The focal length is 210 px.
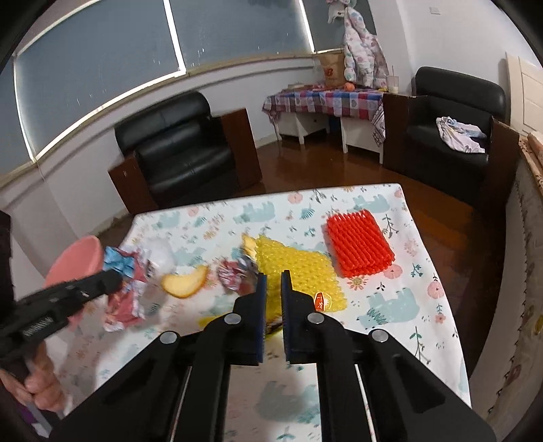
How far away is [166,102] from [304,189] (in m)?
1.32

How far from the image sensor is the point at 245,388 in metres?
0.14

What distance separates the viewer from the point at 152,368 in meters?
0.05

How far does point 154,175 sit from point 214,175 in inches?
15.65

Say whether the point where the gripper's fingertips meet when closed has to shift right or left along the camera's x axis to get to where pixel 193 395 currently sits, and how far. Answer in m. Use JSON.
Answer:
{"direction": "left", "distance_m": 0.023}

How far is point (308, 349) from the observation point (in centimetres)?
6.7

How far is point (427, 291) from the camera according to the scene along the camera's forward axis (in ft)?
0.53

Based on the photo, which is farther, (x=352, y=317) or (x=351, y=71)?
(x=351, y=71)

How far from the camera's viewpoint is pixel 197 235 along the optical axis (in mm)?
325

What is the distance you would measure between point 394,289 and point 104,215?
216.3 centimetres

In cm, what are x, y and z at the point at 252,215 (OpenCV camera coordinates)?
(-3.2, -1.4, 32.9)

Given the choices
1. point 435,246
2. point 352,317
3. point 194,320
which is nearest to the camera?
point 352,317

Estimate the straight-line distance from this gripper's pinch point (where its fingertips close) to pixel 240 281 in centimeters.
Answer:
8.3

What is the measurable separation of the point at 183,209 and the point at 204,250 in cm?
12.7

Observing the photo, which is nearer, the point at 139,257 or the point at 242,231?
the point at 139,257

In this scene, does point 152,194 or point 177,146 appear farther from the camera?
point 177,146

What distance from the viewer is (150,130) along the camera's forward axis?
4.223 ft

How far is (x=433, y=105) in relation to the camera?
100.4 cm

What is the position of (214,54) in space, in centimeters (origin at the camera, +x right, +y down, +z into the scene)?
(-53.2, -156.5, 140.3)

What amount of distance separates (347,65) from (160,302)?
6.181 feet

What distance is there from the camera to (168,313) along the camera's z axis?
21.7 centimetres

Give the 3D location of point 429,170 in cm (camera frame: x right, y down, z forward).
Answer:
(94.8, -32.8, 97.5)

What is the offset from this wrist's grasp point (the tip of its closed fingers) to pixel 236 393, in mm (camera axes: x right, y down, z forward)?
(-33, 111, 7)

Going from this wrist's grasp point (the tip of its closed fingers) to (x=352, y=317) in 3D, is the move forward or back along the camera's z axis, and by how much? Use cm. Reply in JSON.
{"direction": "forward", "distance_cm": 4.6}

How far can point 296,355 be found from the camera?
6.6 centimetres

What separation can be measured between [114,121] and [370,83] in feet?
7.14

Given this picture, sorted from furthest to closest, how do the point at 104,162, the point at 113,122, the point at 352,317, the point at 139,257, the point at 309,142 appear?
the point at 309,142, the point at 104,162, the point at 113,122, the point at 352,317, the point at 139,257
